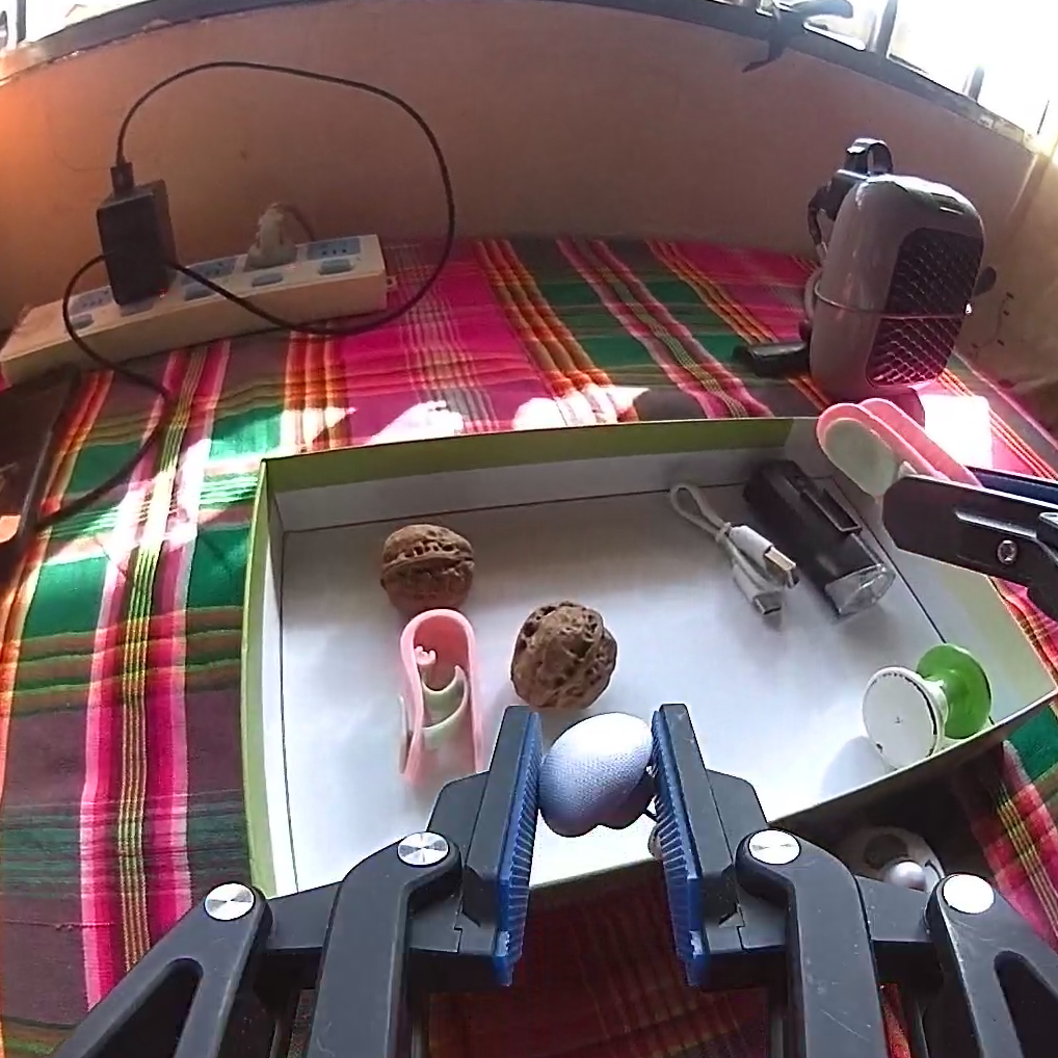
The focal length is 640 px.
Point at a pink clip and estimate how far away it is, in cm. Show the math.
Location: (439, 645)
Opposite edges: (402, 696), (477, 694)
Size in pixels = √((477 − 402)² + (696 − 694)²) = 75 px
Physical size ≈ 2.0 cm
Distance = focal length × physical size ÷ size in pixels = 640 × 2.0 ÷ 75 = 17.1 cm
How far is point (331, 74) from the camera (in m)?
0.31
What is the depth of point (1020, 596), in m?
0.25
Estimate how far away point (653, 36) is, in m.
0.35
